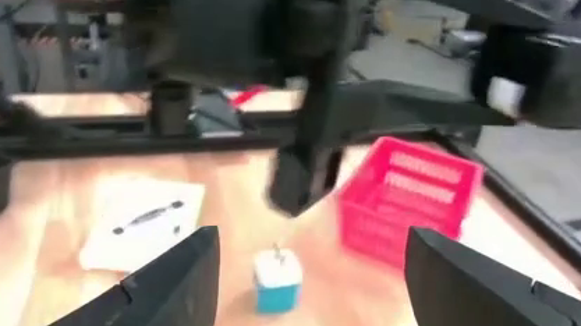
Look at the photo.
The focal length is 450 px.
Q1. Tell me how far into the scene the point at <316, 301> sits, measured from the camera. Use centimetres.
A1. Along the camera's viewing axis, the point at <316, 301> is 37.2 centimetres out.

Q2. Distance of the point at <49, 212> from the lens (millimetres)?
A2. The camera sees the point at <49, 212> at a depth of 423 millimetres.

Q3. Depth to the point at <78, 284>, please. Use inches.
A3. The distance from the camera to the point at <78, 284> is 13.9 inches.

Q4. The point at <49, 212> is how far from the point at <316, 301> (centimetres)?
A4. The straight-line distance between the point at <316, 301> and the point at <49, 212> is 26.6 centimetres.

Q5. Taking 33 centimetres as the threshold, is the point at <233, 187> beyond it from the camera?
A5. Yes

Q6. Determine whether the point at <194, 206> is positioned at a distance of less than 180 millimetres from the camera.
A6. No

